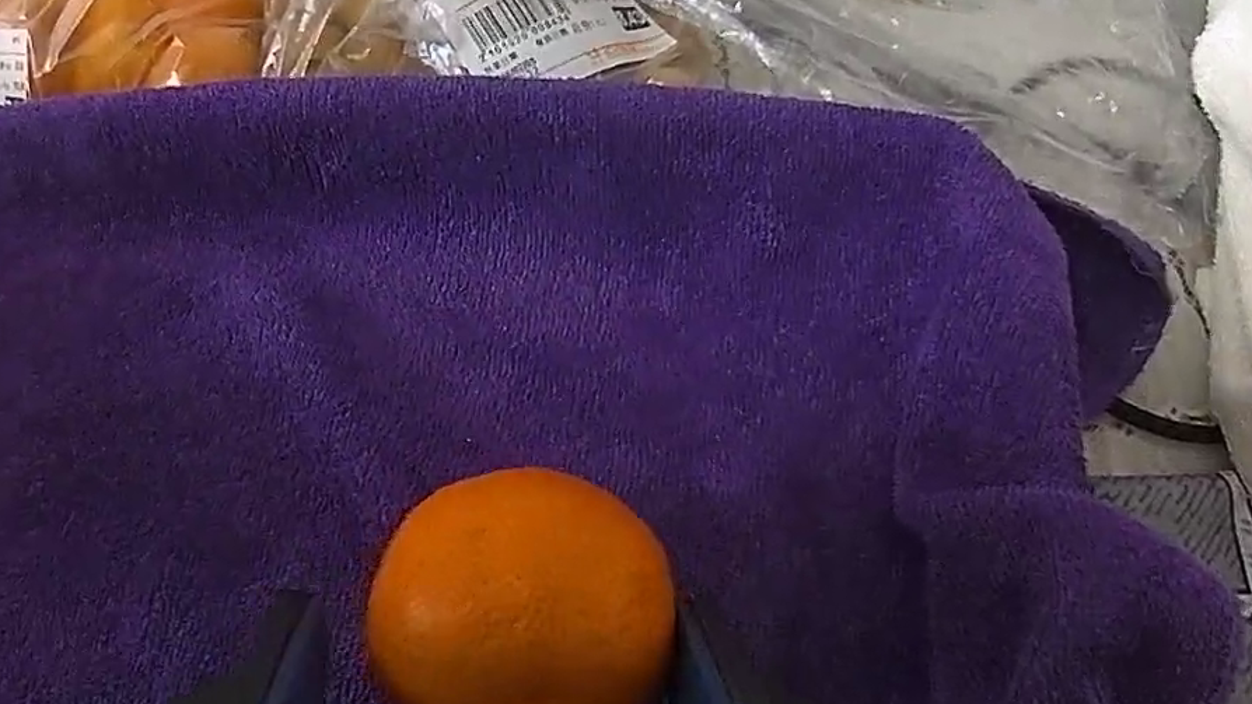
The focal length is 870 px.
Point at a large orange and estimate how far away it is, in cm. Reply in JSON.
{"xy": [523, 595], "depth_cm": 10.2}
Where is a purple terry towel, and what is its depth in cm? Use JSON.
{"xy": [126, 368], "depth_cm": 17.6}
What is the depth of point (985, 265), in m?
0.14
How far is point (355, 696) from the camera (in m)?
0.13
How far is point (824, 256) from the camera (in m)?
0.16
